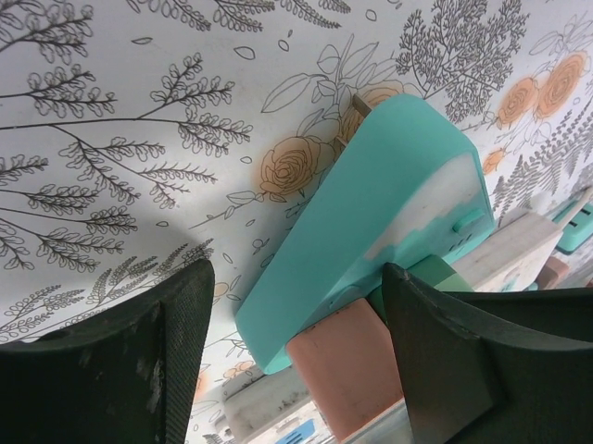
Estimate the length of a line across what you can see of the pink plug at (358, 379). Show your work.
Real size ≈ 3.9 cm
Opposite edges: (323, 319), (378, 413)
Size in pixels = √((378 − 323)² + (413 − 319)²) = 109 px
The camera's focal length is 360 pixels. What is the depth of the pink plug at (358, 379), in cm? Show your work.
Distance = focal length × real size ÷ size in pixels = 360 × 3.9 ÷ 109 = 12.9 cm
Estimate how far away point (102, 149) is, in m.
0.104
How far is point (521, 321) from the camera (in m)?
0.141
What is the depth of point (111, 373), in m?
0.068
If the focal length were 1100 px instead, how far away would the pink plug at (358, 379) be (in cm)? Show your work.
Distance = focal length × real size ÷ size in pixels = 1100 × 3.9 ÷ 109 = 39.4 cm
